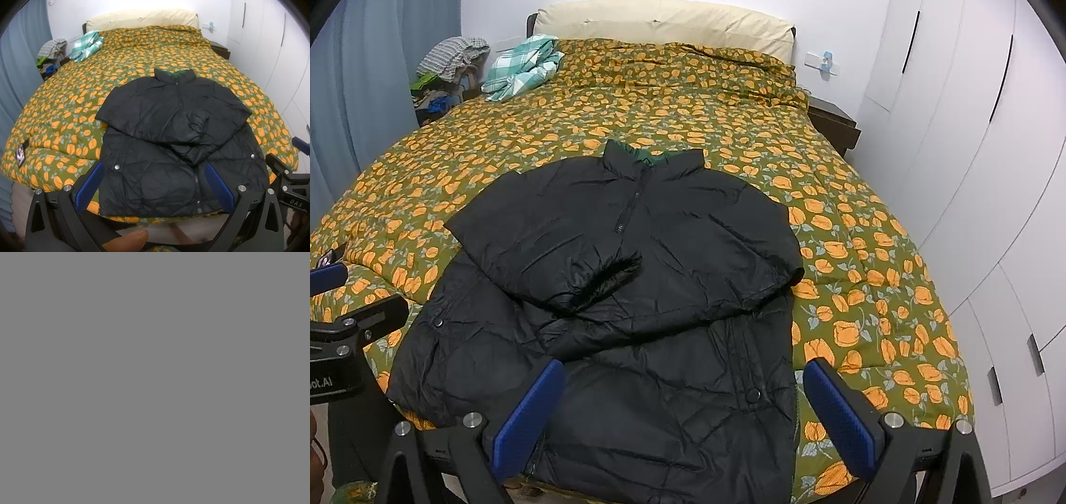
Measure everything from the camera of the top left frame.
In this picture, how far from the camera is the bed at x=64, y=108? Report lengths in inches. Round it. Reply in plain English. Somewhere near 18 inches.
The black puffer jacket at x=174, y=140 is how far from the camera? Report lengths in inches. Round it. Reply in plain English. It's about 11 inches away.
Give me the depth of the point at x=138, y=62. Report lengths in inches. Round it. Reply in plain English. Somewhere near 28 inches.
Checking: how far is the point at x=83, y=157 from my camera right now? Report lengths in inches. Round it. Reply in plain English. The point at x=83, y=157 sits about 13 inches away.
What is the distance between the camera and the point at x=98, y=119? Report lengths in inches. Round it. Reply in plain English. Somewhere near 14 inches.
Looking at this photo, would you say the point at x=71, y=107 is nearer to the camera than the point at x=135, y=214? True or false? false
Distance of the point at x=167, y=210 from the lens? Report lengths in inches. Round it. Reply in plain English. Maybe 8 inches.
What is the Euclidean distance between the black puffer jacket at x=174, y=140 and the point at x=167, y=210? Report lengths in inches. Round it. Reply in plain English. 6 inches or so.
